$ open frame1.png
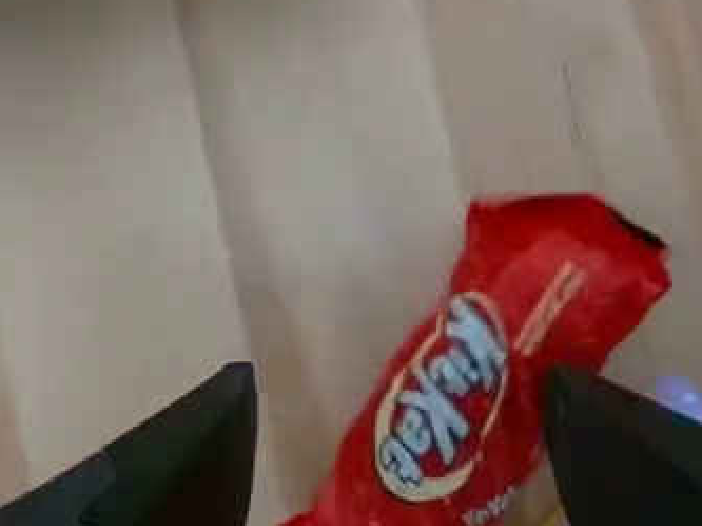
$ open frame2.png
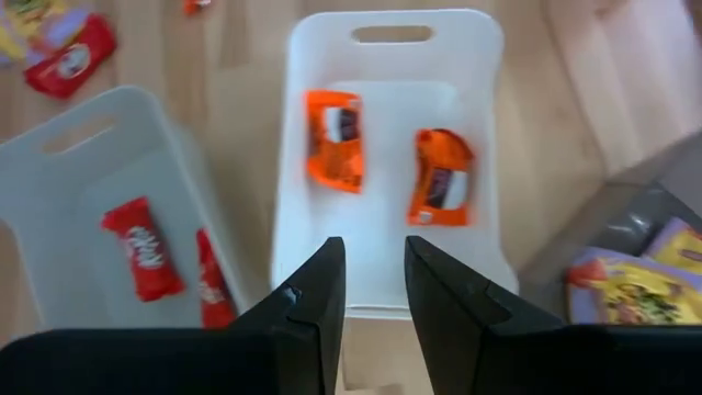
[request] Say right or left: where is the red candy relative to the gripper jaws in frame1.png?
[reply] right
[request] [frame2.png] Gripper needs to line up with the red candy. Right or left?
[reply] left
